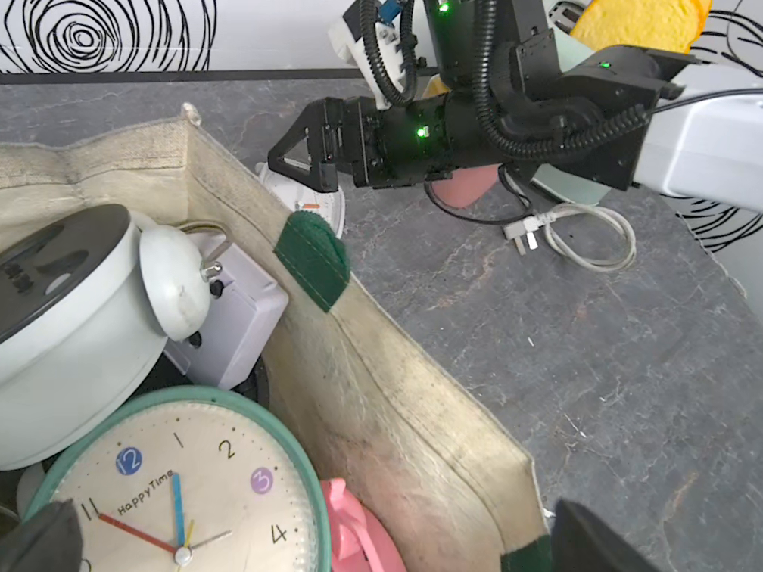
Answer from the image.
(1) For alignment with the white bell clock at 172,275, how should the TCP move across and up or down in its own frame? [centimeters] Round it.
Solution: 6 left / 2 down
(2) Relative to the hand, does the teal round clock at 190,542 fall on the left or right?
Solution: left
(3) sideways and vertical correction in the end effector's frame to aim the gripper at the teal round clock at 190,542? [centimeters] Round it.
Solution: 5 left / 11 down
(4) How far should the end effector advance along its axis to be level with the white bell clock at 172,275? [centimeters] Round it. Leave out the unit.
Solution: 12
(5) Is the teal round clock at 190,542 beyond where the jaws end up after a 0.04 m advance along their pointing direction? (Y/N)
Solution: Y
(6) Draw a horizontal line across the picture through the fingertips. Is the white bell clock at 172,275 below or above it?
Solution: above
